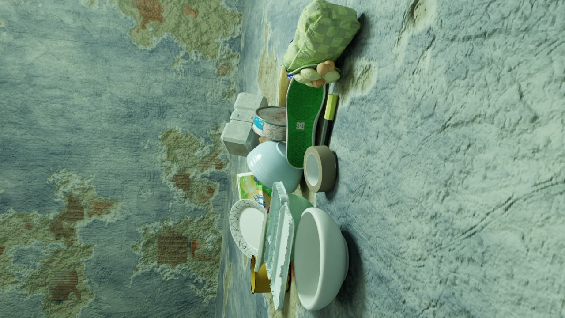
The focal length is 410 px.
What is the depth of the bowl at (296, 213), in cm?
87.8
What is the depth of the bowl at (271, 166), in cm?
99.9
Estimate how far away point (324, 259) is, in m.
0.688
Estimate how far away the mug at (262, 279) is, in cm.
108.5
